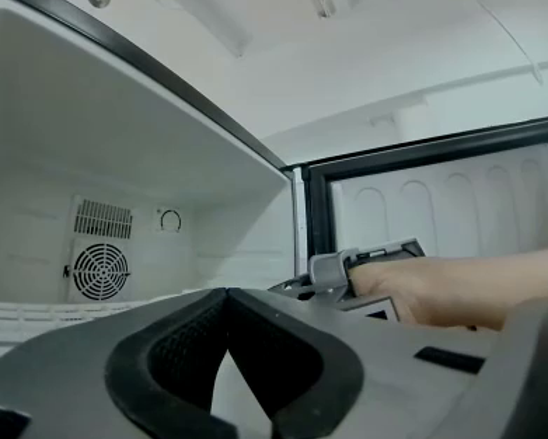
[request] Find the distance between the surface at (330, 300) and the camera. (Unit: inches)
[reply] Seen from the camera, the surface at (330, 300) lies at a depth of 5.7 in.
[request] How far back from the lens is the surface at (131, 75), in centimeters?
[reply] From the viewpoint of this photo, the surface at (131, 75) is 9.9 cm away.
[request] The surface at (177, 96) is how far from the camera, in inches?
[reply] Seen from the camera, the surface at (177, 96) lies at a depth of 5.4 in.
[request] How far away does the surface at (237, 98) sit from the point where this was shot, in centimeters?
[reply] The distance from the camera to the surface at (237, 98) is 259.8 cm.
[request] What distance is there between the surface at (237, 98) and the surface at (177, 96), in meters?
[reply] The actual distance between the surface at (237, 98) and the surface at (177, 96) is close to 2.942 m.
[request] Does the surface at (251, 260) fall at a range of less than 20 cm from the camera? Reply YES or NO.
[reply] NO
